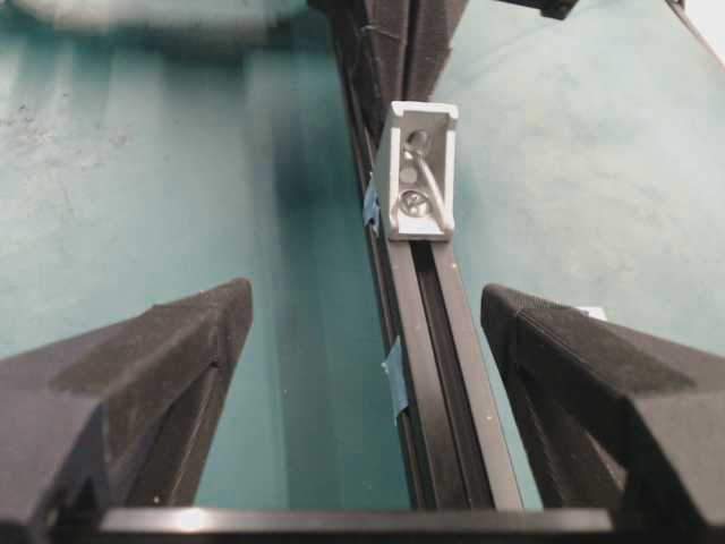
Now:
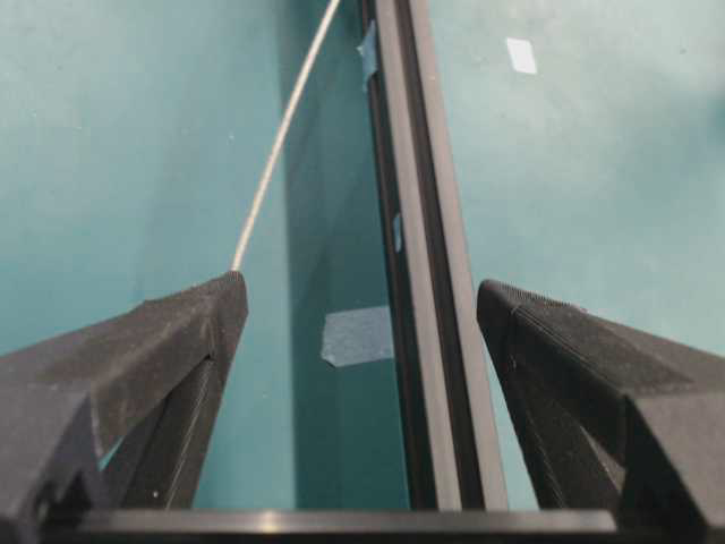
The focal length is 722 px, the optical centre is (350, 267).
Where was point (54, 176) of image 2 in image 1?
out of view
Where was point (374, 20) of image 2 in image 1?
[397, 334]
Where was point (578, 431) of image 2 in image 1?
on the gripper
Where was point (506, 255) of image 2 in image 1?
out of view
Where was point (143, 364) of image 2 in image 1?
on the gripper
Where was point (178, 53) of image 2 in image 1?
hidden
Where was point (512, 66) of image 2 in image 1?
hidden
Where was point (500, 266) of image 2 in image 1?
out of view
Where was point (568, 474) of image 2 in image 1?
on the gripper
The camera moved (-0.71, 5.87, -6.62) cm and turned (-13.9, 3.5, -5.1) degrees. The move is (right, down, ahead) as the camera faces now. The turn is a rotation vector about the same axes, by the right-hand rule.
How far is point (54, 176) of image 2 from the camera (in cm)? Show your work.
In image 1: out of view, so can't triangulate
Depth ≈ 23.0 cm
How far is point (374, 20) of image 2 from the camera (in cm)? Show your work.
In image 1: (397, 334)
Lens distortion: small
Without the rotation = (397, 334) rotated by (13.9, -3.5, 5.1) degrees = (355, 160)
Shift in y = 160 − 20 = 140 px
Pixels from centre = 160 − 267 = -107 px
Depth = (focal length × move down − pixels from centre × move ahead) ÷ shift = (722 × 5.87 − (-107) × (-6.62)) ÷ 140 = (4238.14 − 708.34) ÷ 140 = 3529.8 ÷ 140 = 25.2 cm
